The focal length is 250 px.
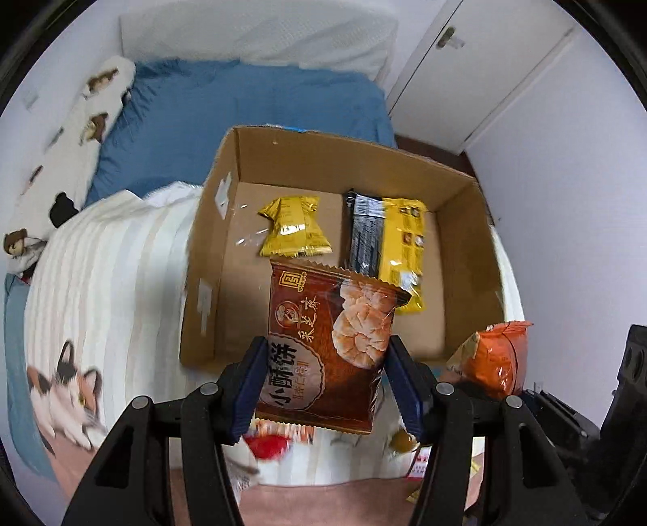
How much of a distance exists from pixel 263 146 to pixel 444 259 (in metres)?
0.303

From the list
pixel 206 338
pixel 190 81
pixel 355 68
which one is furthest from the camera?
pixel 355 68

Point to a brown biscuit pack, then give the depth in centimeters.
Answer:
(327, 344), 10.2 centimeters

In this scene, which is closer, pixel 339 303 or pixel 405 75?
pixel 339 303

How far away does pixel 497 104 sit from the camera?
48.67 inches

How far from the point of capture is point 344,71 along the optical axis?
1028mm

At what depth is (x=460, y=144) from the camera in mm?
1737

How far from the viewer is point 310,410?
0.354 feet

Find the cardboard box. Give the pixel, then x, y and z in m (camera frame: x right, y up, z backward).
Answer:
(210,259), at (-0.126, 0.015, -0.249)

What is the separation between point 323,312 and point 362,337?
0.064 feet

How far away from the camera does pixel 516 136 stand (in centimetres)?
123.1

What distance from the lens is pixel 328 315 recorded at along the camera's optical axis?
0.331 ft

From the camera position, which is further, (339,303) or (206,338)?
(206,338)

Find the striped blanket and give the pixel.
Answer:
(101, 263)

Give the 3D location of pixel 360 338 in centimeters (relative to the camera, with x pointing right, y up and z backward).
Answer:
(1.4, -2.7, -10.1)

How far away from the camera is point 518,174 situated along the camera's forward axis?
1.309 m

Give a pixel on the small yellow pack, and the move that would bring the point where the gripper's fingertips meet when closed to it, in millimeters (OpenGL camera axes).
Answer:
(292, 230), offset (-39, 84, -155)

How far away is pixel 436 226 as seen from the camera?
0.374 metres

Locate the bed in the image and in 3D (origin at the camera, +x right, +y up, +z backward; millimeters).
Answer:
(242, 101), at (-355, 723, -814)

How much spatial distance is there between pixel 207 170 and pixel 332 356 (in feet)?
2.675

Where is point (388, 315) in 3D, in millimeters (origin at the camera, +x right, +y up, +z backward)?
(26, -18, -102)

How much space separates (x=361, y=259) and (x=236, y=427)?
0.256 metres
